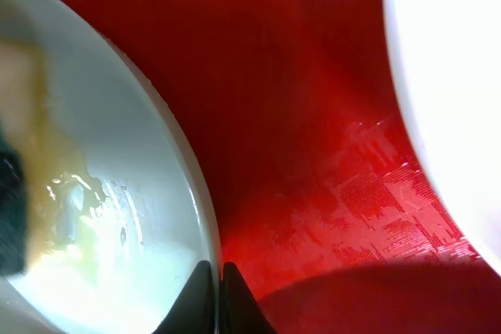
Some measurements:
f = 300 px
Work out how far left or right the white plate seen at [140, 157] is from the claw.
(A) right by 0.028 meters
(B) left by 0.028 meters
(B) left by 0.028 meters
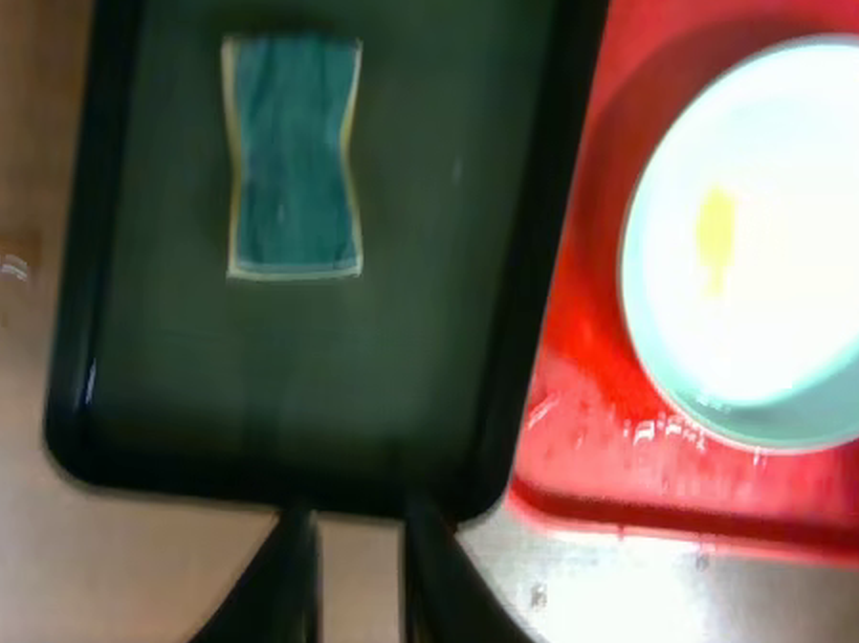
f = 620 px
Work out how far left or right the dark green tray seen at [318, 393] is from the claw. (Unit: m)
Left by 0.020 meters
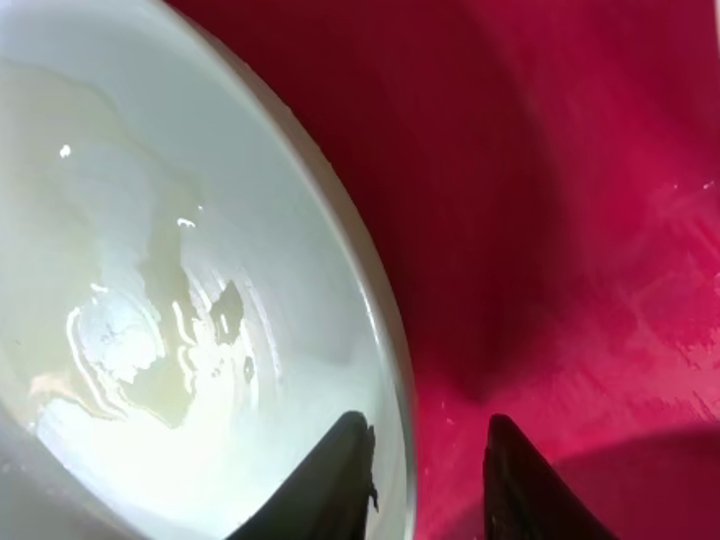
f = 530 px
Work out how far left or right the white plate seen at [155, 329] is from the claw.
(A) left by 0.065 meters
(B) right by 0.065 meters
(A) left by 0.065 meters
